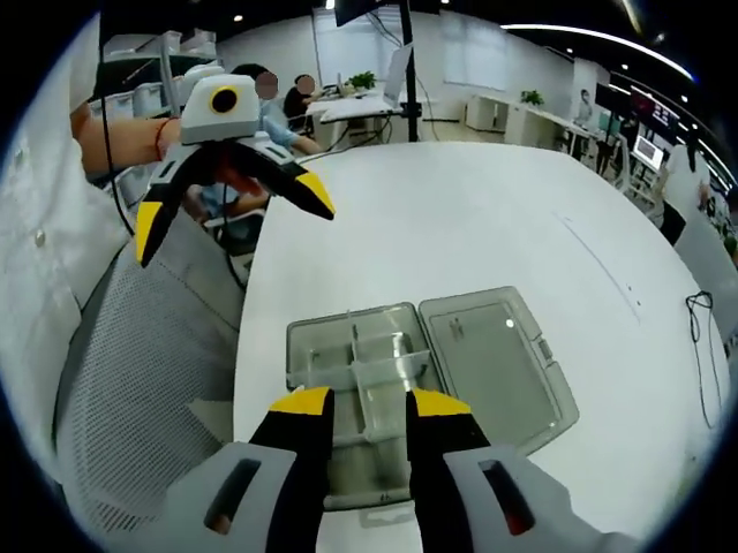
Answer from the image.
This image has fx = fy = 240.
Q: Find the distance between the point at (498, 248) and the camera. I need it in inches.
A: ~13in
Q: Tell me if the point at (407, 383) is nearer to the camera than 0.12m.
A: no
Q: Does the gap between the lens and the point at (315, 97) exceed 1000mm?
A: yes
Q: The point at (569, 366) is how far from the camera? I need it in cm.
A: ~19cm
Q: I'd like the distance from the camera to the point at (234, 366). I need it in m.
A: ~0.26m
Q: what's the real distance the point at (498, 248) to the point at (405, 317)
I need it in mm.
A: ~203mm
